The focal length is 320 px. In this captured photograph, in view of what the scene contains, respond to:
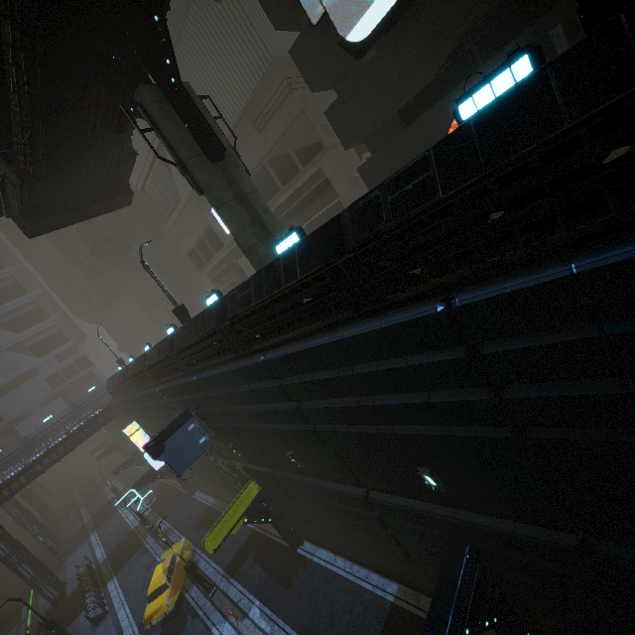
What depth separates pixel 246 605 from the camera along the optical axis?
1712cm

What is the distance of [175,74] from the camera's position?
10438 millimetres

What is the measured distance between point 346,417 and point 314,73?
15.2 meters

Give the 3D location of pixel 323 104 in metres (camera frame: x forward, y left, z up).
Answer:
(21.84, -0.44, 14.64)

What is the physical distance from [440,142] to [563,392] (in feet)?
14.0

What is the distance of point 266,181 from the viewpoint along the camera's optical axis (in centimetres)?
2542

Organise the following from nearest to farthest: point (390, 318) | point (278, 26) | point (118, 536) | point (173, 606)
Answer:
1. point (390, 318)
2. point (278, 26)
3. point (173, 606)
4. point (118, 536)

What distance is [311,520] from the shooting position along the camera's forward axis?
15633 millimetres

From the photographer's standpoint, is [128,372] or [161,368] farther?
[128,372]

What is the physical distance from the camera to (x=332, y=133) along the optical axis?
21.6 m

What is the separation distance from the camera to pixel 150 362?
1880cm

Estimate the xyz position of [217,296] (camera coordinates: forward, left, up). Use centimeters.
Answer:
(1328, 417, 89)

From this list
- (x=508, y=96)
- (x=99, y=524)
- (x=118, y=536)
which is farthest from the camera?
(x=99, y=524)

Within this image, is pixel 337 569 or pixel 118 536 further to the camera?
pixel 118 536

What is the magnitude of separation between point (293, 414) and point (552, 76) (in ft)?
31.5

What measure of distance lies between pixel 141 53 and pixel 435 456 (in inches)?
594

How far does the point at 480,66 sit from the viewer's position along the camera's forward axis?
1227 cm

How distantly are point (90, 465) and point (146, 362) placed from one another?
7670cm

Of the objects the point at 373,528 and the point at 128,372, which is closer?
the point at 373,528

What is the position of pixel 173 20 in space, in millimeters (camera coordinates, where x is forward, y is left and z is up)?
(22844, 10387, 21380)

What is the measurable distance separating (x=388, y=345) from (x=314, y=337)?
7.49 feet

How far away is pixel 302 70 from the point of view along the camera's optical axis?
48.6 feet

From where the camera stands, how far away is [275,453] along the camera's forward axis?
14.0 meters
